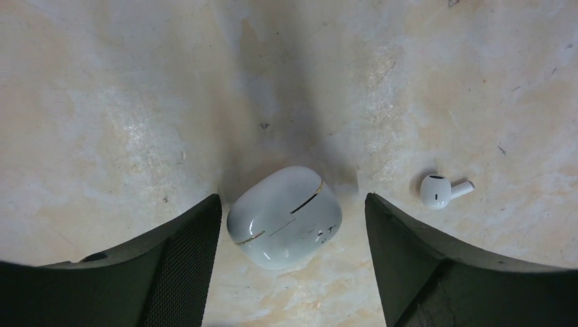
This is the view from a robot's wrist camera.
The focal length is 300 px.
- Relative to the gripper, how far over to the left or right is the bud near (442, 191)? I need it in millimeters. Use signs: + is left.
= -77
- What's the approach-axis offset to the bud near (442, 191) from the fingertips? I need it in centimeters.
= 0.6
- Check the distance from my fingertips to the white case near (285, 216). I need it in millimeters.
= 20
